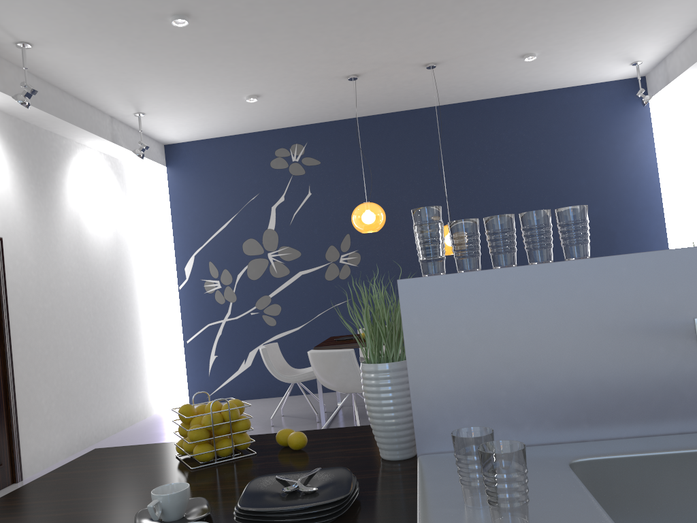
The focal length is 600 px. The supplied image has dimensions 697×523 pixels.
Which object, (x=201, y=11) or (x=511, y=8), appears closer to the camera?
(x=201, y=11)

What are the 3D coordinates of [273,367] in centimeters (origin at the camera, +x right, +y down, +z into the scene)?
(-76, 107, 611)

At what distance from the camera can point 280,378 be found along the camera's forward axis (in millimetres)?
6105

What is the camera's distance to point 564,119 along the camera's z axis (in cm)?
755

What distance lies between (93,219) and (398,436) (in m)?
6.05

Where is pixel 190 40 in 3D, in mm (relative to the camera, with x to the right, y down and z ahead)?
(-1321, -1844, 5040)

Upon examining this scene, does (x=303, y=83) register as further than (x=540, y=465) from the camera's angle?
Yes

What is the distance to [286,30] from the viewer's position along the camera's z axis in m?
5.05

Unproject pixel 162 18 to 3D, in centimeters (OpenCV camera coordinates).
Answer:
(-142, -185, 461)

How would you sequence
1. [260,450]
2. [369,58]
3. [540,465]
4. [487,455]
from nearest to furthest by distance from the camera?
[487,455] < [540,465] < [260,450] < [369,58]

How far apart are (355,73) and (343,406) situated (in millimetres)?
3605

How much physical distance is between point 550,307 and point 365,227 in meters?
4.83

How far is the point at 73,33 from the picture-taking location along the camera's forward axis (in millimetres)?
4694

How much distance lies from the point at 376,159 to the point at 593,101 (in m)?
2.79

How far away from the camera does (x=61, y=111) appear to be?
577 cm

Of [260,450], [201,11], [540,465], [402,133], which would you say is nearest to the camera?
[540,465]

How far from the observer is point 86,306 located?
635 cm

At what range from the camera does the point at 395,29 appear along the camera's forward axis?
528cm

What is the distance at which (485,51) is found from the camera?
19.8 ft

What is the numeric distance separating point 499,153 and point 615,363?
6654 mm

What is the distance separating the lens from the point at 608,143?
747 centimetres

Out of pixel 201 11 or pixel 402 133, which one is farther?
pixel 402 133

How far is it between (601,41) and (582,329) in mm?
5745
